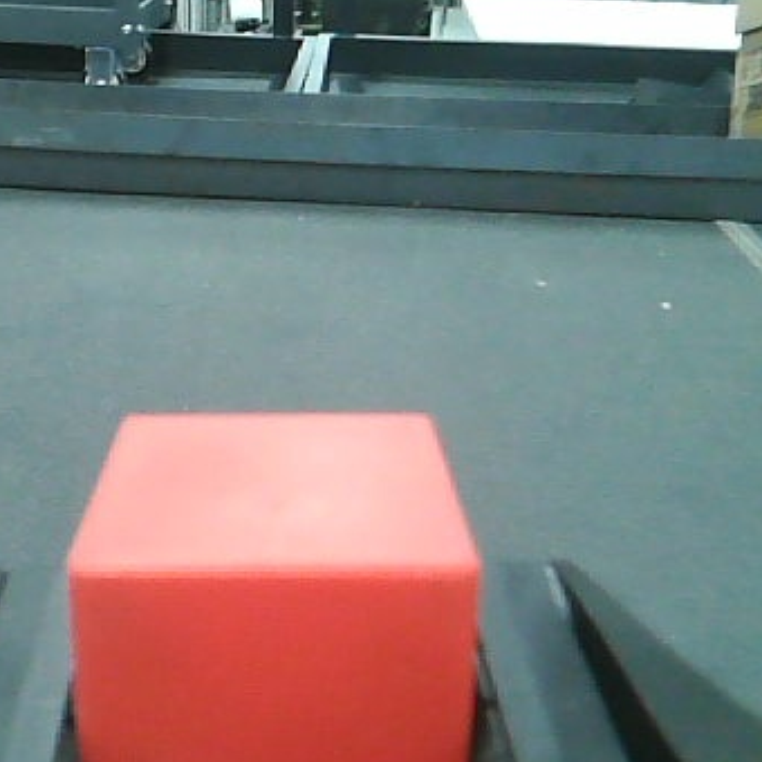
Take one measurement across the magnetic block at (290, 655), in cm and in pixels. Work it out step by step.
Physical size ≈ 3.3 cm
Opposite edges: (72, 655), (478, 655)
Size in pixels = 478 - 72 = 406 px
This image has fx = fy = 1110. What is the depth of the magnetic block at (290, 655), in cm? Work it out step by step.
Distance from the camera = focal length × physical size / size in pixels = 1110 × 3.3 / 406 = 9.0 cm
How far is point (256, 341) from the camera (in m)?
0.778
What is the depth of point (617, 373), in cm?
74.1
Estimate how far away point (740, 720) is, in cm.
8.6
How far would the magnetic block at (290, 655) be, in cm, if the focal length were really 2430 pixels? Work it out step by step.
Distance from the camera = focal length × physical size / size in pixels = 2430 × 3.3 / 406 = 19.8 cm
